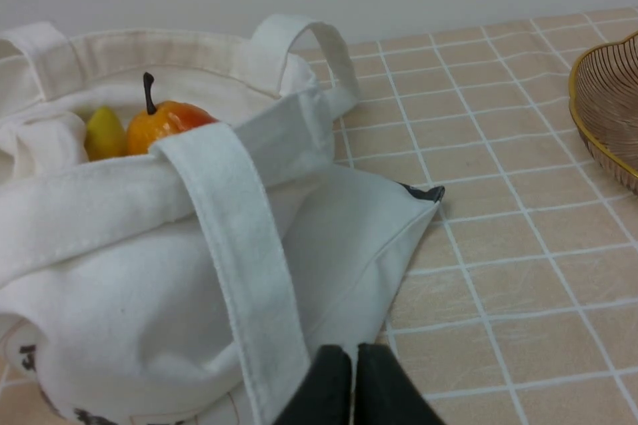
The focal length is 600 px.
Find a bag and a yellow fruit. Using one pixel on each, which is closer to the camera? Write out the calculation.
Bag: pixel (125, 293), depth ≈ 19.7 cm
Yellow fruit: pixel (105, 130), depth ≈ 30.9 cm
Compare the depths: 19.7 < 30.9
Answer: bag
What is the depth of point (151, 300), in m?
0.201
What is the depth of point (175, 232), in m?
0.211
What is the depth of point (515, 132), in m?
0.402
